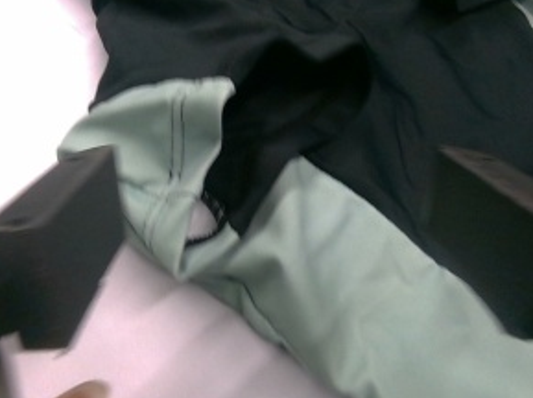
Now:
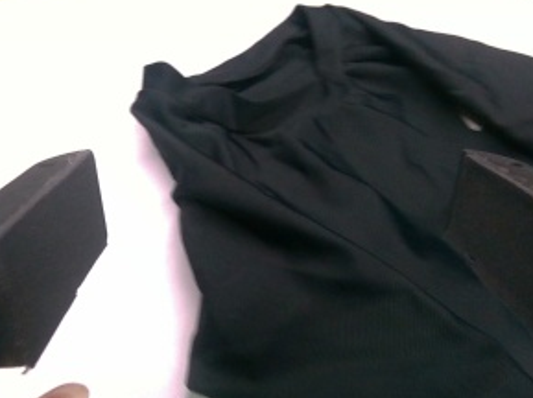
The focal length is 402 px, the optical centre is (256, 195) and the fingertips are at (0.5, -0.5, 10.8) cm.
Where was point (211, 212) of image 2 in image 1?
[122, 2]
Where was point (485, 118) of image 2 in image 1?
out of view
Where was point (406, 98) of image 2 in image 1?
out of view
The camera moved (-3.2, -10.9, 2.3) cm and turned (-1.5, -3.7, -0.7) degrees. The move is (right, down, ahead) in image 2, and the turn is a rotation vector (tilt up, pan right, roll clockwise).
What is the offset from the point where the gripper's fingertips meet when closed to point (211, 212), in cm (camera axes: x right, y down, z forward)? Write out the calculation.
In image 1: (122, 2)
Lens distortion: small
Without the rotation = (122, 2) rotated by (1.5, 3.7, 0.7) degrees = (151, -9)
Shift in y = -9 - 212 = -221 px
Pixels from centre = -9 - 195 = -204 px
Depth = (focal length * move down - pixels from centre * move ahead) / shift = (402 * (-10.9) - (-204) * 2.3) / (-221) = (-4381.8 - (-469.2)) / (-221) = -3912.6 / (-221) = 17.7 cm
Right of the camera = (x - centre x) * depth / focal length = (211 - 256) * 17.7 / 402 = -2.0 cm
Down from the camera = (y - centre y) * depth / focal length = (212 - 195) * 17.7 / 402 = 0.7 cm
Offset = (right, down, depth) - fingertips = (-2.0, 0.7, 17.7) - (0.5, -0.5, 10.8) = (-2.5, 1.2, 6.9) cm
Would closing now pinch that exact spot? no
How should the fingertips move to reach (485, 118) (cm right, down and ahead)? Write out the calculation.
In image 1: out of view, so can't triangulate
Depth ≈ 22.0 cm
Right of the camera ≈ 12.7 cm
Down from the camera ≈ -4.3 cm
Offset = (right, down, depth) - fingertips = (12.7, -4.3, 22.0) - (0.5, -0.5, 10.8) = (12.2, -3.8, 11.2) cm
Would closing now pinch that exact spot? no
